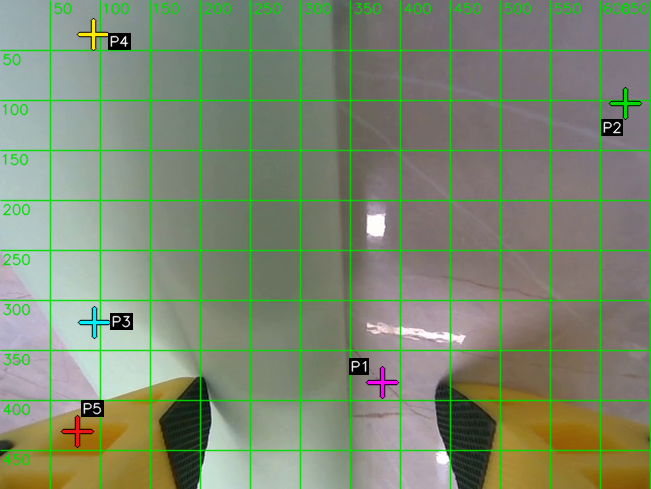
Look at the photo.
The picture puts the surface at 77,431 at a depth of 2.7 in.
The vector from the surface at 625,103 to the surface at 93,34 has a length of 2.9 in.
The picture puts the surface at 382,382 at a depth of 3.6 in.
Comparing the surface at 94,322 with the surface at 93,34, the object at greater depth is the surface at 94,322.
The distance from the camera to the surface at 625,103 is 1.9 in.
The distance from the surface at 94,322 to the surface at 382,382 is 3.1 in.
